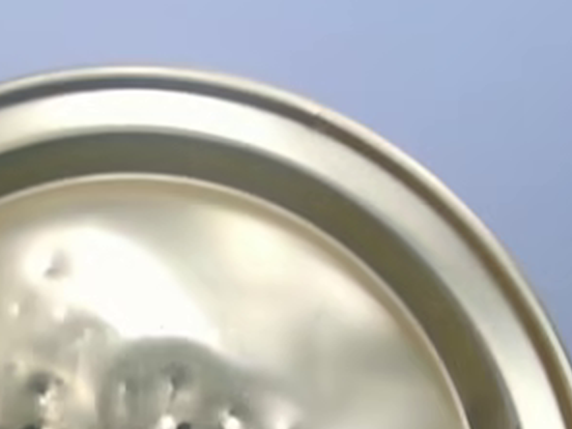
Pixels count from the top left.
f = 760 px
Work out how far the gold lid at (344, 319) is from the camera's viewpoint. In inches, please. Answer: 6.1 inches
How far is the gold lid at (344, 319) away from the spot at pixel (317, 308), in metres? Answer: 0.006 metres
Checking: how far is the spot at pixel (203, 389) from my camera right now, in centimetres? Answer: 14.8 centimetres
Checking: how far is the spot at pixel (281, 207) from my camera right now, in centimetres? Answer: 16.0 centimetres
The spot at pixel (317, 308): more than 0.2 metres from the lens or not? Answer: No
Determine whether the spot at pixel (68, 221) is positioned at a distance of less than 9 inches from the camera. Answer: Yes
